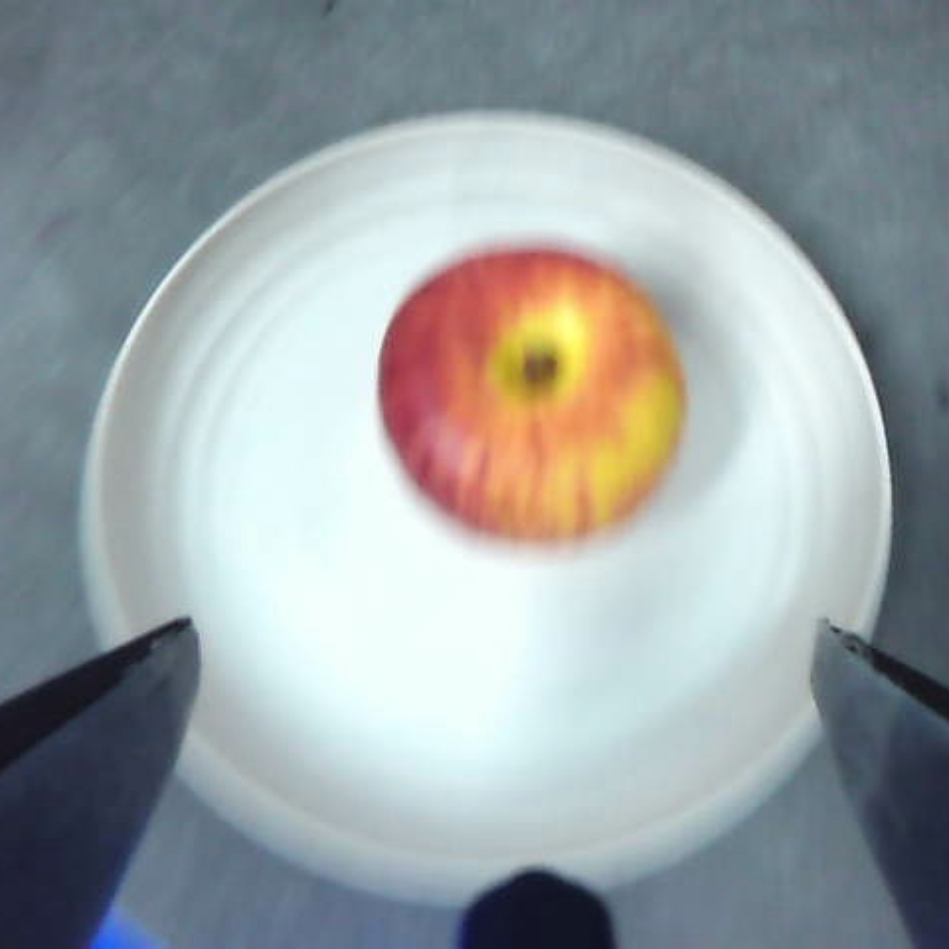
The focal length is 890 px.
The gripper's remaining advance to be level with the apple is 63 mm.
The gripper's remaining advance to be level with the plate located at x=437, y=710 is 82 mm.
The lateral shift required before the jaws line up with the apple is 2 mm to the right.
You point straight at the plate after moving 23 mm to the left and 72 mm down.
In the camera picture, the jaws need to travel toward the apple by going up.
